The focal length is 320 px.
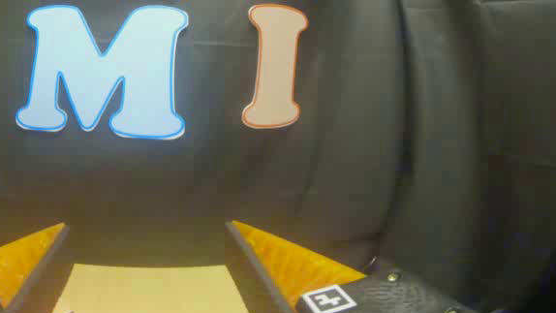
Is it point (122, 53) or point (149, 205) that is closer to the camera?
point (122, 53)

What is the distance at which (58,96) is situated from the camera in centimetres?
50.1

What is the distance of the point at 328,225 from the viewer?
32.77 inches

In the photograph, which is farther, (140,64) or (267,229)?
(267,229)

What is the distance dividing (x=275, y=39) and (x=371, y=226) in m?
0.626

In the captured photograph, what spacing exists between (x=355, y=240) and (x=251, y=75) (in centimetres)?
59.2

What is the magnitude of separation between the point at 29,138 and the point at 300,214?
2.255ft

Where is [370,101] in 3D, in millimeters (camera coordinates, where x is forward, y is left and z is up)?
(794, -253, 146)

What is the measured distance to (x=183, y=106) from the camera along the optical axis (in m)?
0.620

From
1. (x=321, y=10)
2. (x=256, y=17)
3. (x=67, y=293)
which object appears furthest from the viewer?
(x=321, y=10)

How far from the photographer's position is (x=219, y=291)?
0.628 metres

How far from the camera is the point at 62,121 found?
0.513 m

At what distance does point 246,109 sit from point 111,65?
1.025ft

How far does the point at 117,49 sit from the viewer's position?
20.85 inches

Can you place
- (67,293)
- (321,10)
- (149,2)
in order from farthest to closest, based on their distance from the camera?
(321,10), (149,2), (67,293)

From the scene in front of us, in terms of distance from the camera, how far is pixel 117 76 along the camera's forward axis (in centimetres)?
54.1

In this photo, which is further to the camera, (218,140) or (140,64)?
(218,140)

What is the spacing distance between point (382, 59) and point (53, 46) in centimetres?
81.5

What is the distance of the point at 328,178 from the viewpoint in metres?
0.807

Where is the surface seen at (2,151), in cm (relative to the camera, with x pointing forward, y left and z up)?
(46.6, 56.5, -2.0)

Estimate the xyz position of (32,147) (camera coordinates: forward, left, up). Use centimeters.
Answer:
(49.7, 49.7, -0.2)

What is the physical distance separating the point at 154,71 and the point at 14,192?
44.7cm

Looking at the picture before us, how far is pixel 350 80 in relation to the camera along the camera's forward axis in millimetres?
770
